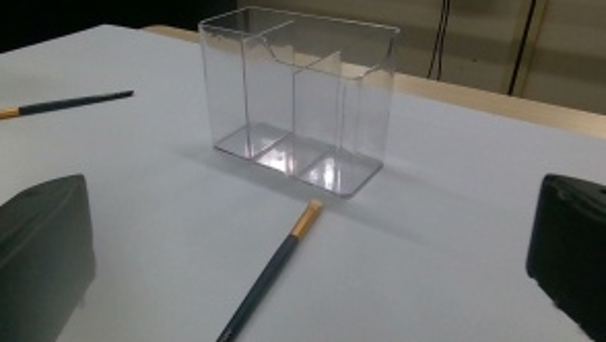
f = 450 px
Prompt: Distance from camera to the spot at (452,275): does it exceed 0.6 metres?
(a) No
(b) Yes
Response: a

Prompt: Distance from camera to the spot at (281,153): does it exceed 0.74 metres?
(a) Yes
(b) No
Response: b

Prompt: Distance from camera to the spot at (244,77): does it exceed 0.1 metres?
(a) Yes
(b) No
Response: a

Prompt: Distance from camera to the spot at (351,147): does it exceed 0.4 metres?
(a) No
(b) Yes
Response: a

Prompt: Distance from camera to the spot at (227,167): does it exceed 0.6 metres?
(a) No
(b) Yes
Response: a

Prompt: Distance from camera to the spot at (326,52): does it exceed 0.16 metres?
(a) Yes
(b) No
Response: a

Prompt: Could you estimate how far the spot at (347,260) is from the camera?
(a) 0.374 metres
(b) 0.254 metres
Response: b

